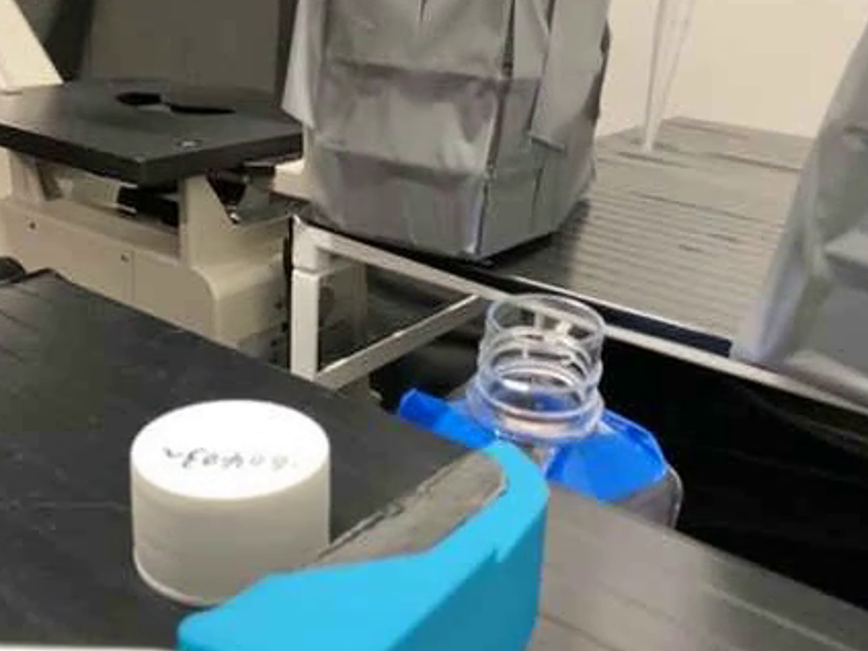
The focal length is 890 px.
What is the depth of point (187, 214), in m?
0.425
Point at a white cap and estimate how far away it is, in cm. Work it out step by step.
Pixel: (230, 473)
Edges: (132, 503), (329, 503)
Apparent size = 329 - 132 = 197 px
Real size ~ 3.6 cm
Depth = focal length * real size / apparent size = 890 * 3.6 / 197 = 16.3 cm
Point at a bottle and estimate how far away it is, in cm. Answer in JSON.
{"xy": [530, 397], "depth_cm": 25.2}
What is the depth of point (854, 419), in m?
0.295
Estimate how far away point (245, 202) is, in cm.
51.5
